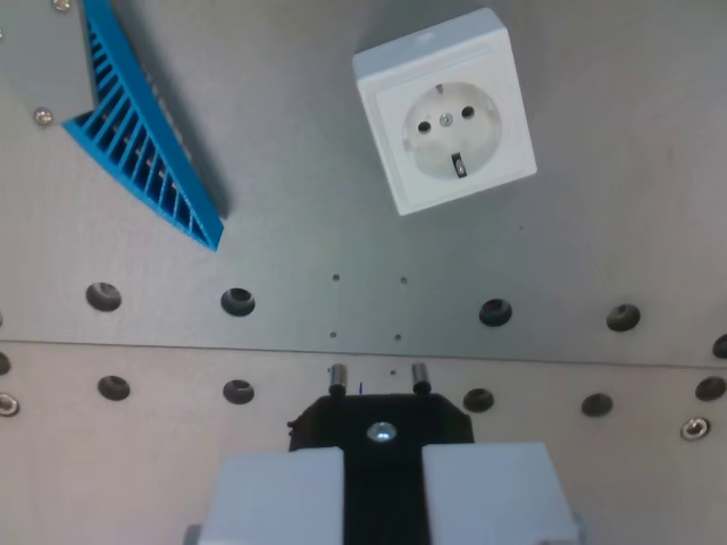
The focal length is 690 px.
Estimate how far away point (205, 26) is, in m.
0.303
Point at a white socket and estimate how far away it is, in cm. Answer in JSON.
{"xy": [437, 87], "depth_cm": 27.1}
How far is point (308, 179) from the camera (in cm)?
33.8
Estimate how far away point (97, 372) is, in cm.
39.0
